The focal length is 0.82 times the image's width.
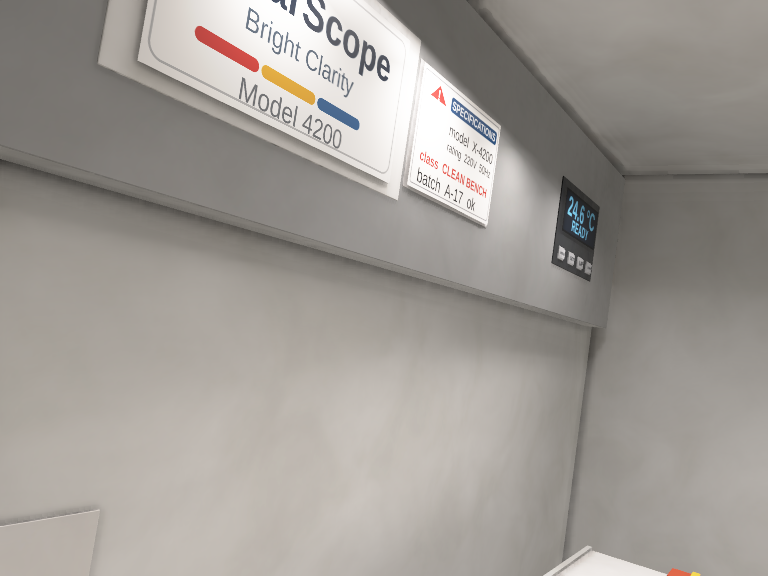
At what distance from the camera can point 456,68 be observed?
67.09 inches

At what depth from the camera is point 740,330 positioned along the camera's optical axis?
2.888 meters

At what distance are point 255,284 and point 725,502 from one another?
2.535 meters

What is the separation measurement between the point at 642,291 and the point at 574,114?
1.061 m

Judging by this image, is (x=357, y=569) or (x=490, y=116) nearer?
(x=357, y=569)

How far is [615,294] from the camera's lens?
3.215m

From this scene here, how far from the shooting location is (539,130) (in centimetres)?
221.1

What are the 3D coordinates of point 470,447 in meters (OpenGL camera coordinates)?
(0.300, -0.553, -2.207)

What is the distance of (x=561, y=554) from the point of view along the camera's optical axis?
10.395 feet

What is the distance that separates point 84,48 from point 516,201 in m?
1.496

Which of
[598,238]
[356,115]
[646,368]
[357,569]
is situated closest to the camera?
[356,115]

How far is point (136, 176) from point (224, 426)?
1.799 ft

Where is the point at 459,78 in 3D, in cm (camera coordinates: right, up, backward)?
(20.4, 56.7, -172.2)

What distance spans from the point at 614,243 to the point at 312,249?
83.03 inches

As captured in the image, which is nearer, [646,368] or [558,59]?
[558,59]

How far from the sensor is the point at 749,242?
291.4cm

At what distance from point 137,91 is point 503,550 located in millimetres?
2245

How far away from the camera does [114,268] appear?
1.045 metres

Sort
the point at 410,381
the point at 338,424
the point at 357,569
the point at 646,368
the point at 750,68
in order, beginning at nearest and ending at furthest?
the point at 338,424 < the point at 357,569 < the point at 410,381 < the point at 750,68 < the point at 646,368

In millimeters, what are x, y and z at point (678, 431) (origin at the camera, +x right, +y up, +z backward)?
(1376, -670, -2973)

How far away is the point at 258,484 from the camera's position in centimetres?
136.4

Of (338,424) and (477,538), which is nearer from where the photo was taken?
(338,424)

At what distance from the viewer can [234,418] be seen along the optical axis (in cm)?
129.1
